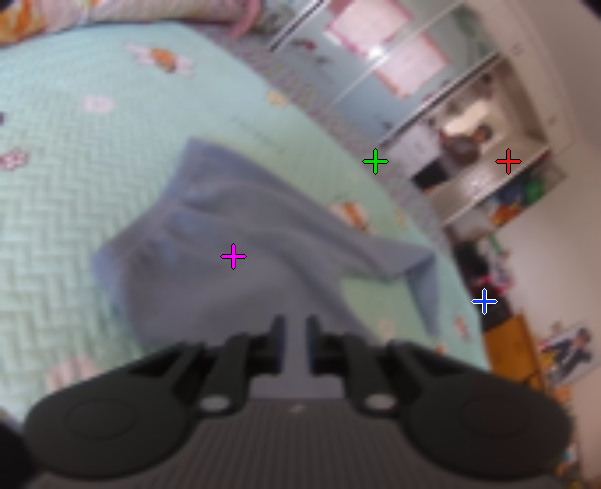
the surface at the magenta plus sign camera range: 28 centimetres
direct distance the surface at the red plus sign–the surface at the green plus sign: 219 centimetres
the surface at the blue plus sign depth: 149 centimetres
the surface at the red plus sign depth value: 219 centimetres
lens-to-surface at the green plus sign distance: 121 centimetres
